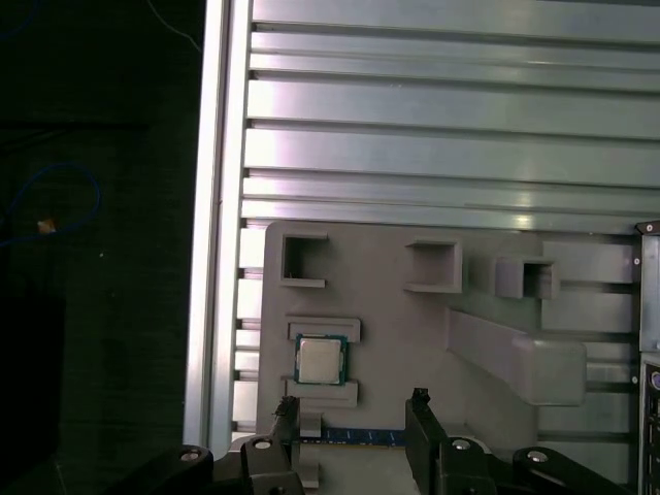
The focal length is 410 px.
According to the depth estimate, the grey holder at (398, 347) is 316 millimeters from the camera.
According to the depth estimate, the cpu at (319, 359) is 302 millimeters from the camera.
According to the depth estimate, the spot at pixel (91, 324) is 1163 millimeters from the camera.
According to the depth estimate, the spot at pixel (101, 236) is 1175 millimeters from the camera.
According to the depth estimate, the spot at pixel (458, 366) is 317 millimeters from the camera.
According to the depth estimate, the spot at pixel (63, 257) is 1172 millimeters from the camera.
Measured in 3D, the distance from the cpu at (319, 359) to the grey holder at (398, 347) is 63 millimeters.
